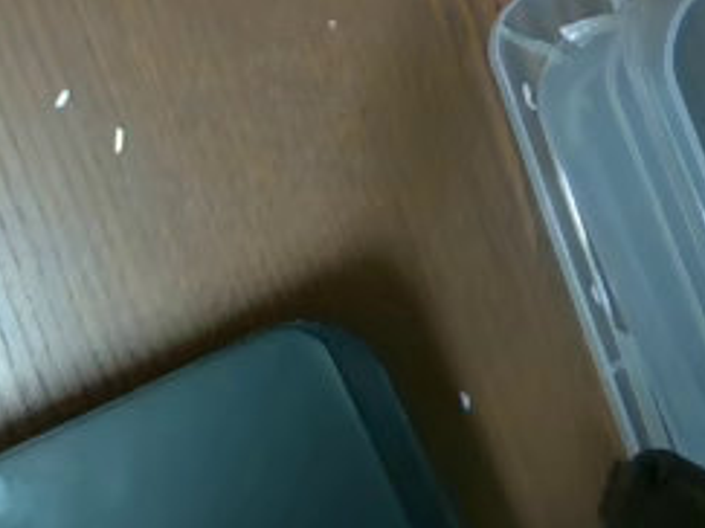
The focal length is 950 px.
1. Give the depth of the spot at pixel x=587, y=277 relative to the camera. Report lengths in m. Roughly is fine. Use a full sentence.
From the viewpoint of this photo, the spot at pixel x=587, y=277 is 0.31m away.
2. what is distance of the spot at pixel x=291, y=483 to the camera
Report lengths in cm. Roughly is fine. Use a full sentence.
The z-distance from the camera to the spot at pixel x=291, y=483 is 30cm.
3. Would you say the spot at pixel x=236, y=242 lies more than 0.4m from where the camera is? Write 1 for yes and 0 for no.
0
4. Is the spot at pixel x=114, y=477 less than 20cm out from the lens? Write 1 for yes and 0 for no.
0
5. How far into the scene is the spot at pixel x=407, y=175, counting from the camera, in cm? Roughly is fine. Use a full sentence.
Along the camera's viewing axis, the spot at pixel x=407, y=175 is 30cm out.
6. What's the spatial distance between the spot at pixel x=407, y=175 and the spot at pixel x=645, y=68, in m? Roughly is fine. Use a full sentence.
The distance separating the spot at pixel x=407, y=175 and the spot at pixel x=645, y=68 is roughly 0.09m.
